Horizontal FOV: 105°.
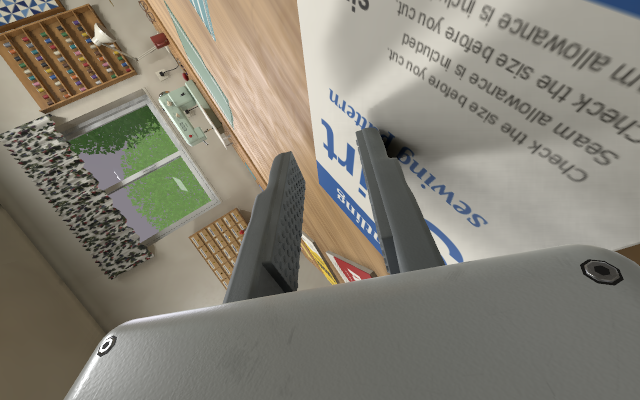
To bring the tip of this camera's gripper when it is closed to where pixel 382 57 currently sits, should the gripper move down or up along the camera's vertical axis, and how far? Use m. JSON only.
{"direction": "up", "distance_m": 0.023}

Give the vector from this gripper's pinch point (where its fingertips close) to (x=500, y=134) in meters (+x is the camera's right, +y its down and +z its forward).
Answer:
(0.048, 0.011, -0.070)

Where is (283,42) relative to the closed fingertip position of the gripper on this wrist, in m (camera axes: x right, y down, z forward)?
(-0.030, -0.077, 0.027)

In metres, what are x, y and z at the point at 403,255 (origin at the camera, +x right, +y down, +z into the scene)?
(0.021, 0.014, 0.063)

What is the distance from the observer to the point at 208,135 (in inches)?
91.00

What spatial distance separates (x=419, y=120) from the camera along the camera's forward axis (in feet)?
0.314

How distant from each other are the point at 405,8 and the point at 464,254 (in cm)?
10.5

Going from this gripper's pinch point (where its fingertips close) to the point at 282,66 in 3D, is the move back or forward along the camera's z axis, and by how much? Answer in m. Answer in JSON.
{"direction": "forward", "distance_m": 0.050}

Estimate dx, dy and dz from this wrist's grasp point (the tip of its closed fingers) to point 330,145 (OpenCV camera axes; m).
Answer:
(0.003, -0.009, 0.037)

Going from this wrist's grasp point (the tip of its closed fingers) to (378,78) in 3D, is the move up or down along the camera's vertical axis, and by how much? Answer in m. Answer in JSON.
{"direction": "up", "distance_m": 0.019}

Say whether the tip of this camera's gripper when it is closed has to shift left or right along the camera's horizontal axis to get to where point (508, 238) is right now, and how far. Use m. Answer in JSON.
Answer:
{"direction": "right", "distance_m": 0.065}

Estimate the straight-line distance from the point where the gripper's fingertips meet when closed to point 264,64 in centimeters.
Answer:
13.3

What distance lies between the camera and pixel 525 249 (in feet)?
0.288

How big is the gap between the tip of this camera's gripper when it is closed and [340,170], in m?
0.050

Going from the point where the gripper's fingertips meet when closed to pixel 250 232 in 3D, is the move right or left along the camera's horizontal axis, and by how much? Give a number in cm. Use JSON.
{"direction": "left", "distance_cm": 3.0}

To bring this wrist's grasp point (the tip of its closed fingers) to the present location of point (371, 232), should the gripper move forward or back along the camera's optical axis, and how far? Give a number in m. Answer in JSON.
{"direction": "forward", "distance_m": 0.068}

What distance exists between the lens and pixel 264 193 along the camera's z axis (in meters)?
0.105

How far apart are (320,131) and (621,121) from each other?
0.487 feet

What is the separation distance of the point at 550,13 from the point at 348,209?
185 mm

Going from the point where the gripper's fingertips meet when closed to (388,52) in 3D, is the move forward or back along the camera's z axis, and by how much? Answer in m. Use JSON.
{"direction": "back", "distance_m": 0.053}
